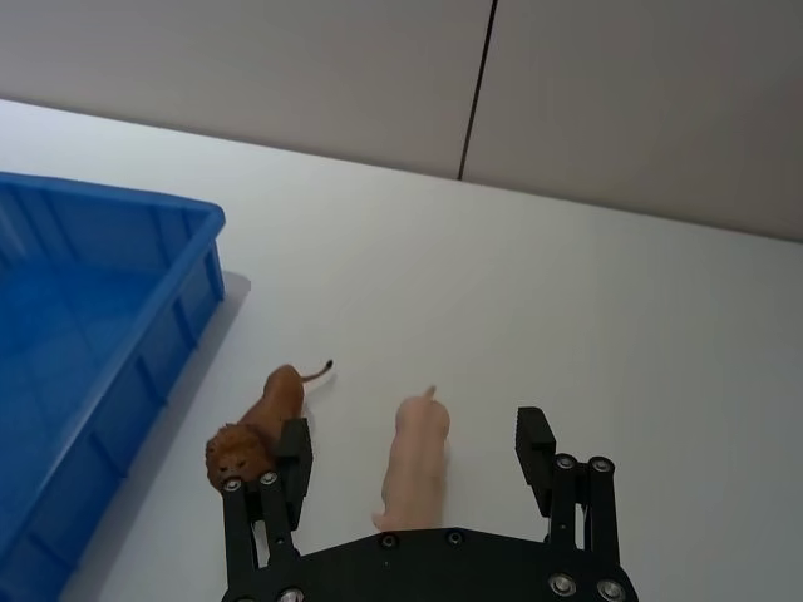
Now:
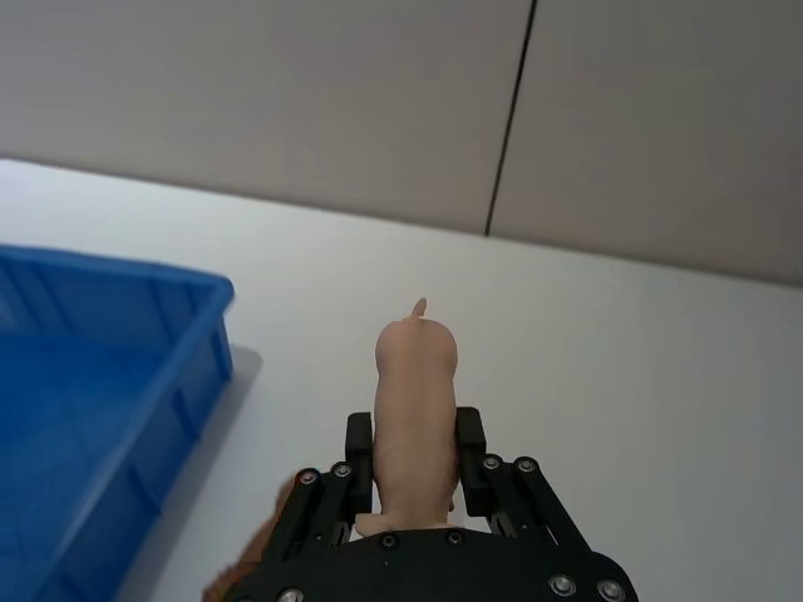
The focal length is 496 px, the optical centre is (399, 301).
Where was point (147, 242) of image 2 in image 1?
[141, 180]
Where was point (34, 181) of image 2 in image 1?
[27, 120]
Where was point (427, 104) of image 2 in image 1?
[405, 51]
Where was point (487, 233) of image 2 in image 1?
[460, 178]
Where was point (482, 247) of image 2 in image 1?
[455, 190]
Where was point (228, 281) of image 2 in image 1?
[221, 209]
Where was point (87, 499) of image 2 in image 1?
[107, 375]
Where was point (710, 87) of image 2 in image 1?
[665, 40]
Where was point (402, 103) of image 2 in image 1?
[381, 50]
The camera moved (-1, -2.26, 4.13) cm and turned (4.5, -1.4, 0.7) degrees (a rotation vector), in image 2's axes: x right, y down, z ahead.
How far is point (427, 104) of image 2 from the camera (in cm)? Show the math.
Same point in image 1: (405, 51)
Lens distortion: small
Corrected for the turn = (405, 51) rotated by (-4.5, 1.4, -0.7) degrees = (414, 98)
Parallax in x = 414 − 427 = -13 px
Pixels from centre = 414 − 399 = 15 px
Depth = (focal length × move right − pixels from centre × move ahead) / parallax = (496 × (-1) − 15 × 4.13) / (-13) = (-496 − 61.95) / (-13) = -557.95 / (-13) = 42.9 cm
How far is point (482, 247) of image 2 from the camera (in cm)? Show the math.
Same point in image 1: (455, 190)
Lens distortion: small
Corrected for the turn = (455, 190) rotated by (-4.5, 1.4, -0.7) degrees = (465, 229)
Parallax in y = 229 − 247 = -18 px
Pixels from centre = 229 − 301 = -72 px
Depth = (focal length × move down − pixels from centre × move ahead) / parallax = (496 × (-2.26) − (-72) × 4.13) / (-18) = (-1120.96 − (-297.36)) / (-18) = -823.6 / (-18) = 45.8 cm
